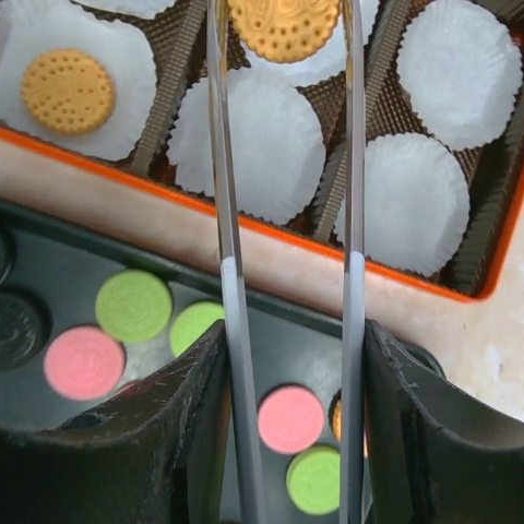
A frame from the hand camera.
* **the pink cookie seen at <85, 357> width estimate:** 4 centimetres
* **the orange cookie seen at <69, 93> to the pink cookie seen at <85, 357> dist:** 15 centimetres
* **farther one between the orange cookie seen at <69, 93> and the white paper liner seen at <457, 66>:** The white paper liner
